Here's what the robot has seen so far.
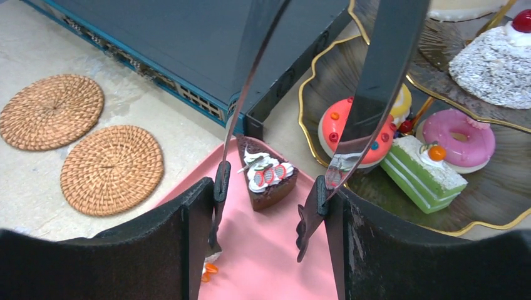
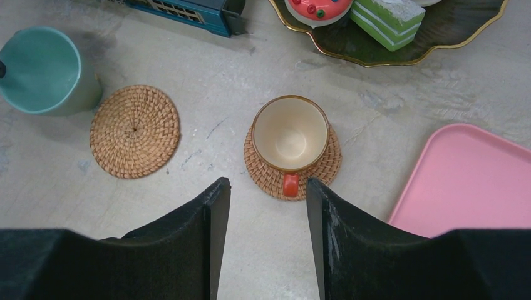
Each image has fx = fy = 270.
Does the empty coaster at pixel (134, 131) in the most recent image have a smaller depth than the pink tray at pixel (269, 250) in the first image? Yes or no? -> no
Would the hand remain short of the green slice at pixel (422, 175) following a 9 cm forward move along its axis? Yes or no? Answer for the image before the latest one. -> no
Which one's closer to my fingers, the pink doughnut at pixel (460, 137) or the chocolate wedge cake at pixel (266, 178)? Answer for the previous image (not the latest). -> the chocolate wedge cake
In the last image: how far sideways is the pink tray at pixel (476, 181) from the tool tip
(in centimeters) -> right 19.7 cm
